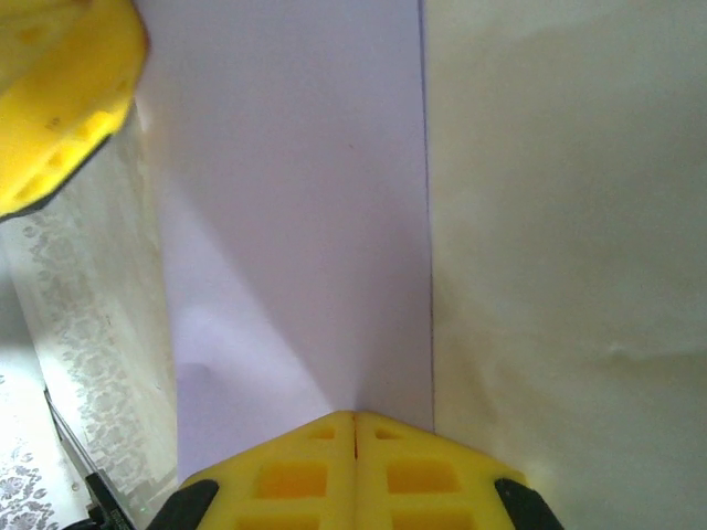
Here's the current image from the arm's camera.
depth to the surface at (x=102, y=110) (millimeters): 111
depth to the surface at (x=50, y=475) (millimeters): 601
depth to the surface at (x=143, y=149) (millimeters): 136
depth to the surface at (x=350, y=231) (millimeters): 80
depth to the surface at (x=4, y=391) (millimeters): 552
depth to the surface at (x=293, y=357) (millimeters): 105
